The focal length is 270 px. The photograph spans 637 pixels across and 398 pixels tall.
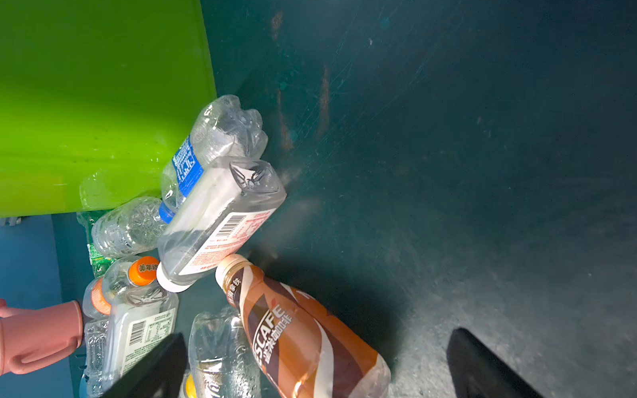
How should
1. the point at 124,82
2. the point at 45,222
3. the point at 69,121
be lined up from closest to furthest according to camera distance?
the point at 69,121 → the point at 124,82 → the point at 45,222

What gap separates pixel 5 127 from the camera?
0.16 meters

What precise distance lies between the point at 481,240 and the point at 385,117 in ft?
0.31

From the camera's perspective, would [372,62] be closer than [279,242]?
Yes

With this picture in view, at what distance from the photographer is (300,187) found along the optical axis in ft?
0.77

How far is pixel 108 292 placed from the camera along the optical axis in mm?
324

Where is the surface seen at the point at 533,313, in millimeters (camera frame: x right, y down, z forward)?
(112, 56, 148)

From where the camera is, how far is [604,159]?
0.433ft

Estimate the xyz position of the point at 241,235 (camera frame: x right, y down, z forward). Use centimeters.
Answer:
(-7.0, 3.0, 24.0)

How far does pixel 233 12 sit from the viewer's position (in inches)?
11.16

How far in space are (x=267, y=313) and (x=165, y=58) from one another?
0.793 ft

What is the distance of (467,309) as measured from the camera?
0.16m

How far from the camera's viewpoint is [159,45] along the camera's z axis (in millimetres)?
250

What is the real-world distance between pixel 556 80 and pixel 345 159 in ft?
0.41

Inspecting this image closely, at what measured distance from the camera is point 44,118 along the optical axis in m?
0.17

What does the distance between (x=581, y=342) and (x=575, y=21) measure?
5.82 inches

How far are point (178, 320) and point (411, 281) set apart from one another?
1.011 ft

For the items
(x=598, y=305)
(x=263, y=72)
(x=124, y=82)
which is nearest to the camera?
(x=598, y=305)

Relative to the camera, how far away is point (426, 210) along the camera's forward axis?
0.579 ft

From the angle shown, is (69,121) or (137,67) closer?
(69,121)

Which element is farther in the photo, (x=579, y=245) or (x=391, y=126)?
(x=391, y=126)

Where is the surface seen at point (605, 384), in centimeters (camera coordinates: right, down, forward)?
(13.3, 8.1, 13.4)

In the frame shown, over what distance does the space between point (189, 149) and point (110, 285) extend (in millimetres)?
223
